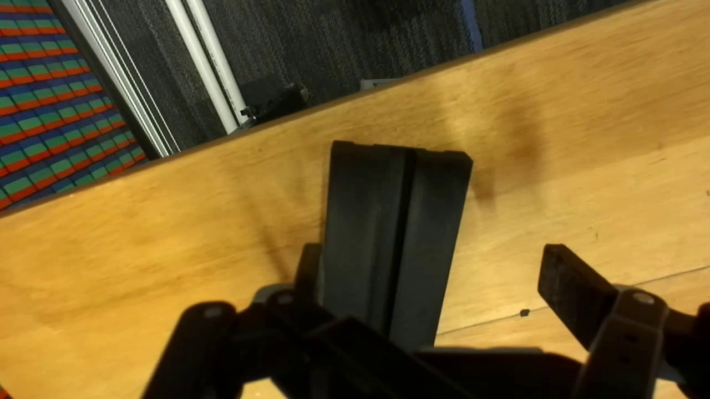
Point x=616, y=184 lies at roughly 202 mm from the camera.
Point x=558, y=167 lies at roughly 198 mm from the camera.
Point x=280, y=259 lies at roughly 221 mm from the camera.
Point x=417, y=169 lies at roughly 182 mm from the camera.
Point x=447, y=91 lies at roughly 184 mm from the camera.
Point x=259, y=179 lies at roughly 203 mm from the camera.
